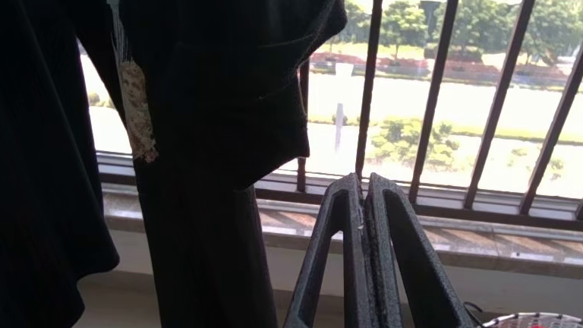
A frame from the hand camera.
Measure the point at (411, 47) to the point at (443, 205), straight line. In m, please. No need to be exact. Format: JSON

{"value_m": 0.36}

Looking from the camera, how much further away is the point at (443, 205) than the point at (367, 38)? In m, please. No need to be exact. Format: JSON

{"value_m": 0.15}

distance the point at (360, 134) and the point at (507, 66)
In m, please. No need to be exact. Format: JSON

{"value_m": 0.30}

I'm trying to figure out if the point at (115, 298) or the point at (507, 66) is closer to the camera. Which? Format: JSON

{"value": "point at (507, 66)"}

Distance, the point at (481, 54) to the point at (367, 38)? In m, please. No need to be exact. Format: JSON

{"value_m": 0.21}

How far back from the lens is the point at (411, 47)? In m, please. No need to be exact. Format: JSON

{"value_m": 0.94}

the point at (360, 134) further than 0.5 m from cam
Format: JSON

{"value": true}

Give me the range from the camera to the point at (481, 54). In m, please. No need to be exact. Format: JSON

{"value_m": 0.93}

